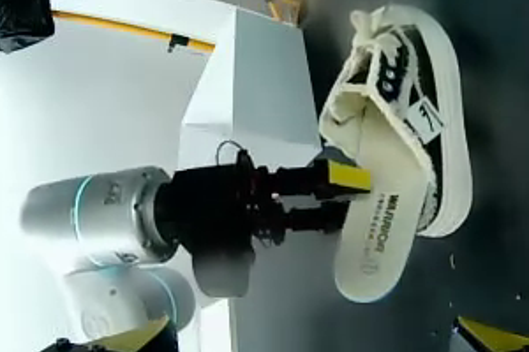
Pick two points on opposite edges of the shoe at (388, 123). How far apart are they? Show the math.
Physical size ≈ 13.3 cm
Opposite edges: (321, 132), (462, 115)
Apparent size = sqrt((462 - 321)^2 + (132 - 115)^2) = 142 px
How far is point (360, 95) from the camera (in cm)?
32.4
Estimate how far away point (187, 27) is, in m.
1.875
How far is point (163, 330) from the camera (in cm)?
10.4
